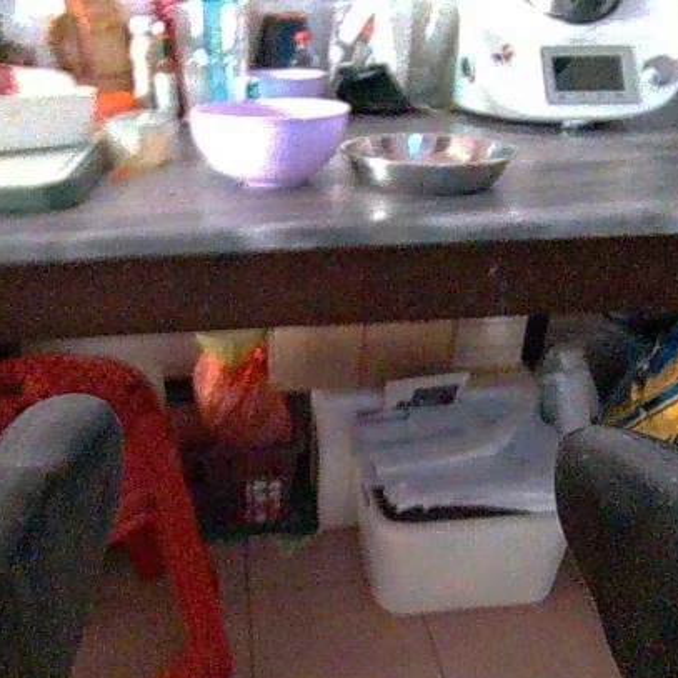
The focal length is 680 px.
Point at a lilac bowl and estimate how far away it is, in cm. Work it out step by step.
Location: (267, 139)
Opposite edges: (196, 147), (341, 140)
Size in the image = sqrt((341 - 196)^2 + (147 - 140)^2) = 145 px
True size ≈ 11.8 cm
Distance from the camera = focal length * true size / size in the image = 680 * 11.8 / 145 = 55.3 cm
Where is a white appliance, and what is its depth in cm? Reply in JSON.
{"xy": [575, 59], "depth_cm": 80.8}
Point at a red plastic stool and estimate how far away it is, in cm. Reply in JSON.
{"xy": [187, 567], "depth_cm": 80.4}
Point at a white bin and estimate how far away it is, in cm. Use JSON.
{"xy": [465, 535], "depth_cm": 96.4}
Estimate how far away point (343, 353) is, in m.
1.03
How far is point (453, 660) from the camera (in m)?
0.98
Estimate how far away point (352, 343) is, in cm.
101.9
